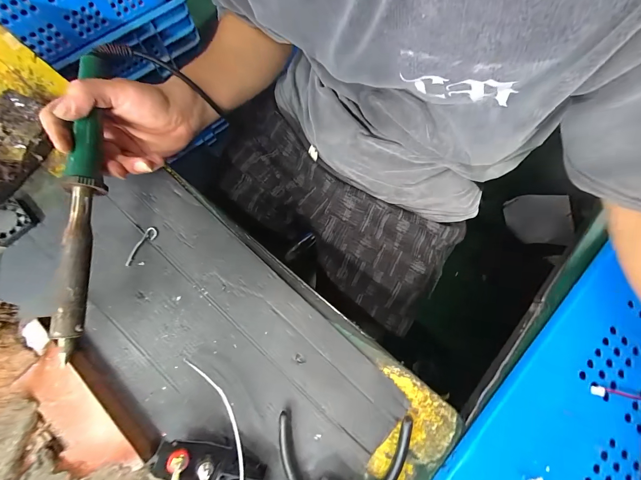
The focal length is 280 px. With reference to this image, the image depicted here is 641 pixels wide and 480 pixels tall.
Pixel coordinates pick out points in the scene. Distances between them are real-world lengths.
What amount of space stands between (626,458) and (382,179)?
1.264 ft

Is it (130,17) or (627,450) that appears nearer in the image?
(627,450)

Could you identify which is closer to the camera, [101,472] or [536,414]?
[101,472]

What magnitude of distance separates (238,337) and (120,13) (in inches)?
24.34

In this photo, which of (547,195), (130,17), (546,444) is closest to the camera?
(546,444)

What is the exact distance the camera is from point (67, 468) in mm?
241

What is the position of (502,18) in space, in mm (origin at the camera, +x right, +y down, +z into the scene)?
(93, -114, 146)

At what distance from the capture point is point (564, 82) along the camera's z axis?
155mm

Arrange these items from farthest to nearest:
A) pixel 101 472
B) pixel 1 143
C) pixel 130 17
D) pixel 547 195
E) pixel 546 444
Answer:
1. pixel 547 195
2. pixel 130 17
3. pixel 1 143
4. pixel 546 444
5. pixel 101 472

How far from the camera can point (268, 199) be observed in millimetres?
449

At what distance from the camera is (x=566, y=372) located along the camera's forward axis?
28.7 centimetres

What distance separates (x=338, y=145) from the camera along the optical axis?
14.80 inches

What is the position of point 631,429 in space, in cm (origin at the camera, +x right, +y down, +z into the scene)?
(30.7, 18.8, 28.1)

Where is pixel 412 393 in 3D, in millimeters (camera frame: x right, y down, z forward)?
(93, 155, 287)

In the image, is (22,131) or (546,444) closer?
(546,444)

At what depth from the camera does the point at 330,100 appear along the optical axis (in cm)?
37.5

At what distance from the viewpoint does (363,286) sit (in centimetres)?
44.0

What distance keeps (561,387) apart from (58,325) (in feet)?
1.477

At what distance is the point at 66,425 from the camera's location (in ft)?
0.839

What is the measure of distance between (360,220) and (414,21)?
0.267 m

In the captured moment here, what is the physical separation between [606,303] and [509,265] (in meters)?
0.921

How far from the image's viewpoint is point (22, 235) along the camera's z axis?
11.80 inches

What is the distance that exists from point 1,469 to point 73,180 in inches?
9.66
